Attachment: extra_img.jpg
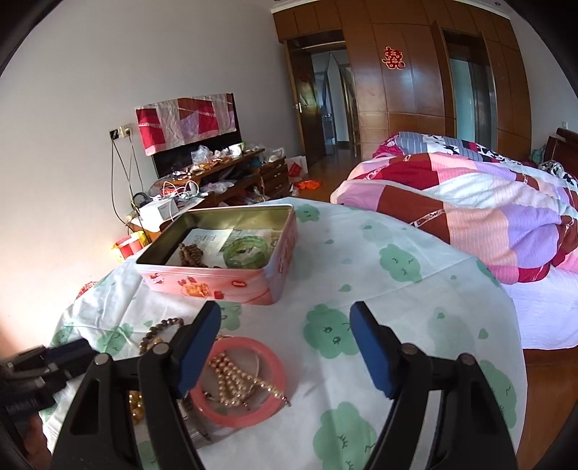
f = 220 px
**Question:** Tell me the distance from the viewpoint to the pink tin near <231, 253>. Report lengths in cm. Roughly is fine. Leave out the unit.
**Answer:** 30

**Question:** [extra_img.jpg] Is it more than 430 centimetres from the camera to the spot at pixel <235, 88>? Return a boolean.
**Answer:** false

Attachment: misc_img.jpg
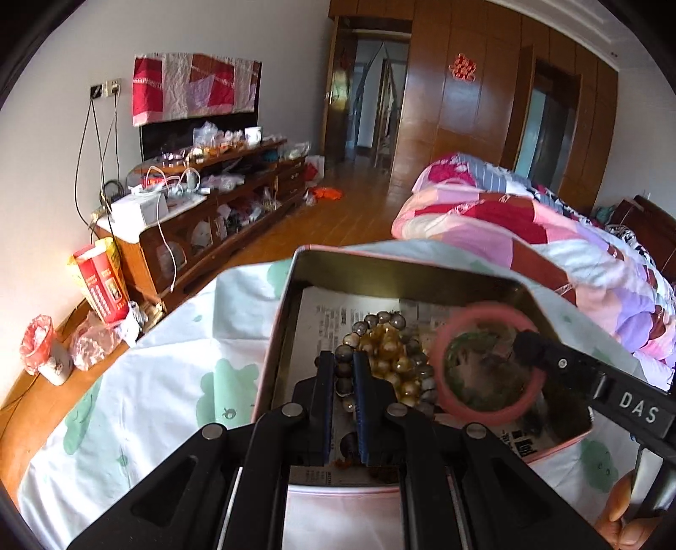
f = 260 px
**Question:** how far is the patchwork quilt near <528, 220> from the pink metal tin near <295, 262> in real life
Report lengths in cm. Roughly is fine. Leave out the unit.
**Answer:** 73

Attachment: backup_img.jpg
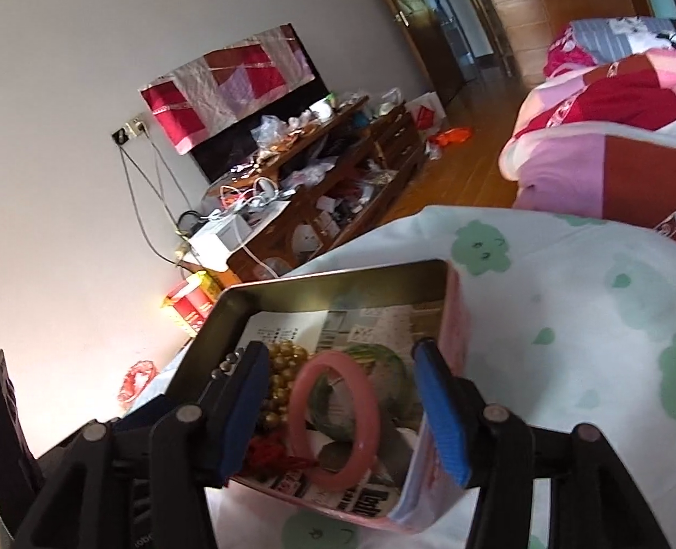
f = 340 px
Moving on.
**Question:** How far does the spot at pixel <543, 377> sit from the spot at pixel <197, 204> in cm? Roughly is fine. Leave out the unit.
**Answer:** 152

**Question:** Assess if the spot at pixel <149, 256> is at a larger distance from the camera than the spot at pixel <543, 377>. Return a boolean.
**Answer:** true

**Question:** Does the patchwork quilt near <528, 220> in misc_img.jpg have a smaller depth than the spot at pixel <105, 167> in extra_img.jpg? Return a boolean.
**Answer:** true

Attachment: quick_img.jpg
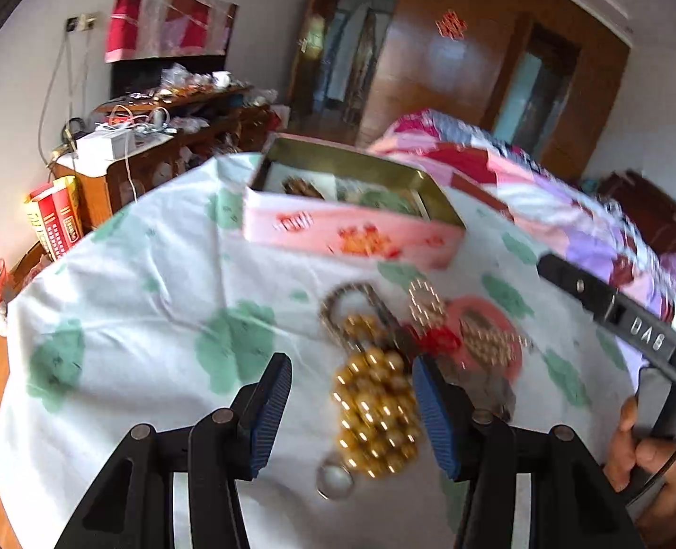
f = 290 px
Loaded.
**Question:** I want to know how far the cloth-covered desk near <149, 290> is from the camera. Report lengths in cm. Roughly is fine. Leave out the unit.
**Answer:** 16

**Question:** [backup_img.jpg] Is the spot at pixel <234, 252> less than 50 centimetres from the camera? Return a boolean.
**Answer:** false

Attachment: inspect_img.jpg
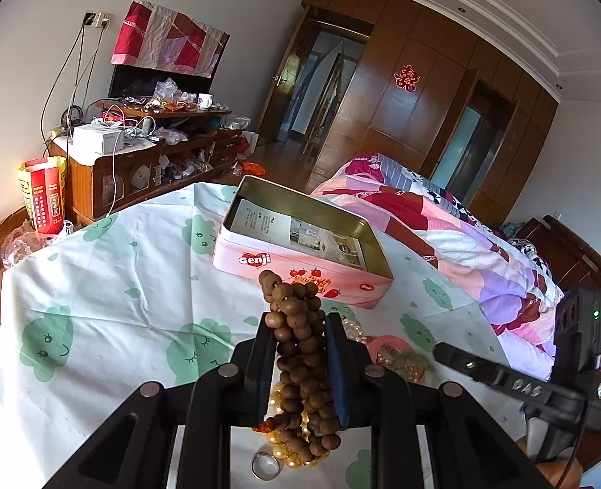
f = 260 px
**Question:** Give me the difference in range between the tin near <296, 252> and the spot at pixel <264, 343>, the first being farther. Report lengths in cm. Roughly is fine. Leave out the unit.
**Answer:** 15

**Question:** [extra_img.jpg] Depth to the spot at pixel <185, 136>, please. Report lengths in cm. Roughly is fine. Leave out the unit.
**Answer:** 134

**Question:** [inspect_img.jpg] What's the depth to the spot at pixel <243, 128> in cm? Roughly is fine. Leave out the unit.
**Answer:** 184

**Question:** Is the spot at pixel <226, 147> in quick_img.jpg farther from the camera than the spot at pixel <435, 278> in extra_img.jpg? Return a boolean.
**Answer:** true

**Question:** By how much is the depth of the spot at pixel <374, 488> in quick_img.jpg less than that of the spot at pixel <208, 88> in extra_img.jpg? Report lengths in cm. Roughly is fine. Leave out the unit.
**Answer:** 143

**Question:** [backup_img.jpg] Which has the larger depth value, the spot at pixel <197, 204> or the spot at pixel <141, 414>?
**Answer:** spot at pixel <197, 204>

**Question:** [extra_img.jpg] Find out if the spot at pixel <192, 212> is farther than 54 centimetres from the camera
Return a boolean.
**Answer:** false

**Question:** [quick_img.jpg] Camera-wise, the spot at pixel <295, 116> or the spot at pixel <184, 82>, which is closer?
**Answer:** spot at pixel <184, 82>

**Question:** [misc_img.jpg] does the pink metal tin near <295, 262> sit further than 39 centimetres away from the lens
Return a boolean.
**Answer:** false

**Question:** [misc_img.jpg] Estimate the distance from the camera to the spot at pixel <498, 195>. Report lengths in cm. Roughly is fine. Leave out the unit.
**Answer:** 67

